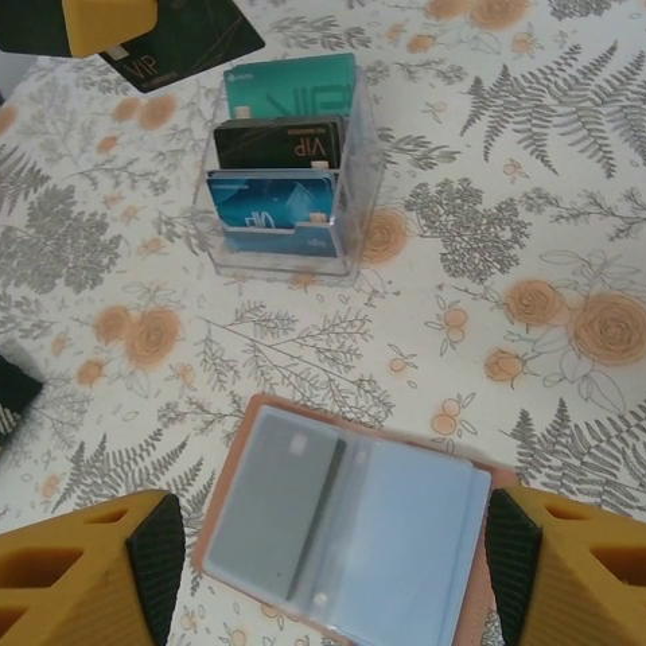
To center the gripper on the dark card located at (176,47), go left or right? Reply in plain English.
From what I can see, left.

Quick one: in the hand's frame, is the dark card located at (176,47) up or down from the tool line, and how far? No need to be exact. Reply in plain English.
Shift 8 cm up.

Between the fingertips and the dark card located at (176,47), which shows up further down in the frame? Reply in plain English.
In the frame, the fingertips appear further down.

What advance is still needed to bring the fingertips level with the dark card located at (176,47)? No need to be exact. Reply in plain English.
Something like 21 cm.

